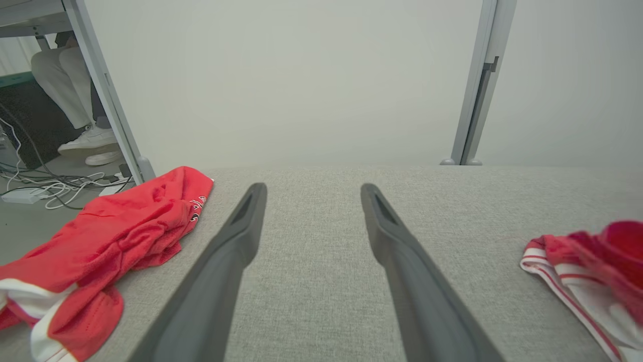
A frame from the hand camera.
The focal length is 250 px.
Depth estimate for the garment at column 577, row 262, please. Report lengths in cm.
17.7cm

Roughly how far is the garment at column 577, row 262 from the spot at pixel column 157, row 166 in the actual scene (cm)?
99.1cm

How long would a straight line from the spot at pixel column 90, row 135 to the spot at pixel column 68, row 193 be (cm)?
36.5cm

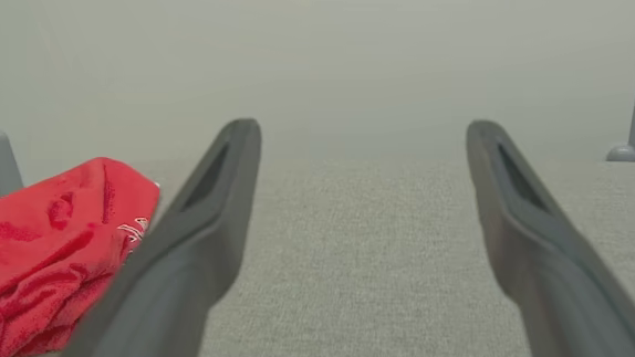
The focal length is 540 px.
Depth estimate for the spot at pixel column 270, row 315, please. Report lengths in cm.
31.5cm

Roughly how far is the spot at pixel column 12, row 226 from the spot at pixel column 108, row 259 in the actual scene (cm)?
9.5cm

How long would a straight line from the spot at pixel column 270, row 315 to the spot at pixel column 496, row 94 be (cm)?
50.9cm

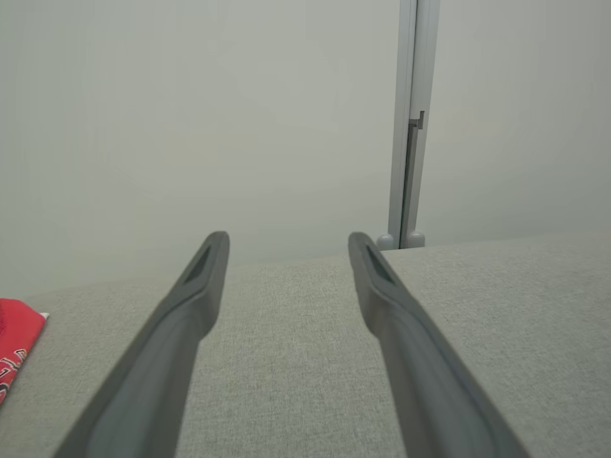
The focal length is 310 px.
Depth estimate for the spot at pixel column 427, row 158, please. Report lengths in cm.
63.7cm

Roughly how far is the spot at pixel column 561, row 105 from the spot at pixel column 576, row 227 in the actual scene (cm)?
30.5cm

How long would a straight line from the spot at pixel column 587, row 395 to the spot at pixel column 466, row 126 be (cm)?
53.7cm

